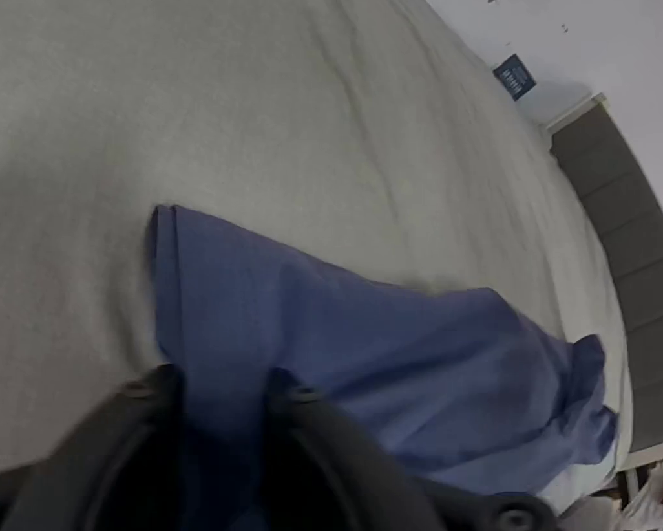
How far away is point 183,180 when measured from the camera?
0.123m

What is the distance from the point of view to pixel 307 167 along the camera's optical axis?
0.573ft

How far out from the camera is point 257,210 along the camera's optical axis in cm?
14.4

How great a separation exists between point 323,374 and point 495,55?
1318 millimetres

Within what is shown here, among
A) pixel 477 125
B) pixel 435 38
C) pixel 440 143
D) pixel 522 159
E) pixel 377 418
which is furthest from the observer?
pixel 522 159

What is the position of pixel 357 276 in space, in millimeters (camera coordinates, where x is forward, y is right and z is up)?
(168, 12, -5)

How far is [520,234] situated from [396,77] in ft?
0.824

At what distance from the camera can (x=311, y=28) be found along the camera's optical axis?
9.16 inches

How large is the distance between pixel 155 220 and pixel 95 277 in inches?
1.14

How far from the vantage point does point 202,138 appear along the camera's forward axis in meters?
0.135

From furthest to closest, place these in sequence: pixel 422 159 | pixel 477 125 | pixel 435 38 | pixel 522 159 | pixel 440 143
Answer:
1. pixel 522 159
2. pixel 435 38
3. pixel 477 125
4. pixel 440 143
5. pixel 422 159

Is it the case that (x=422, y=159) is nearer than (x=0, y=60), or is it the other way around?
(x=0, y=60)

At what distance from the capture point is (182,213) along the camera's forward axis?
0.375ft

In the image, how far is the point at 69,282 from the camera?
0.085 metres

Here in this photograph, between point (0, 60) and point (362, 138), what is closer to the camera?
point (0, 60)

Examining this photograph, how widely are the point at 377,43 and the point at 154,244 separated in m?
0.311

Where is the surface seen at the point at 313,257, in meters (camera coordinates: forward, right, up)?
(0.154, -0.007, 0.003)

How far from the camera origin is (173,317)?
10.4cm

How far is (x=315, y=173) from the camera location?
17.8 centimetres

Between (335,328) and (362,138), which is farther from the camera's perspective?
(362,138)

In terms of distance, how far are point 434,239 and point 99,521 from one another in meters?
0.235

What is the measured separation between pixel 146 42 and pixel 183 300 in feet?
0.386

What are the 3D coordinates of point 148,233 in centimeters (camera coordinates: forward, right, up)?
(10.8, -5.8, 0.9)
